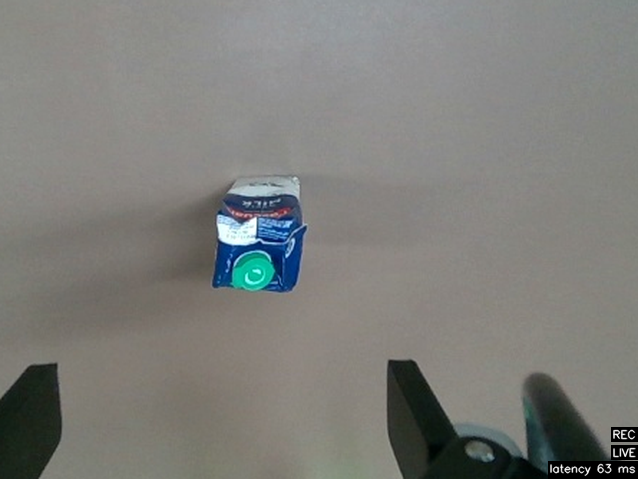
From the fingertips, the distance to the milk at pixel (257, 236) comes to 28 centimeters.
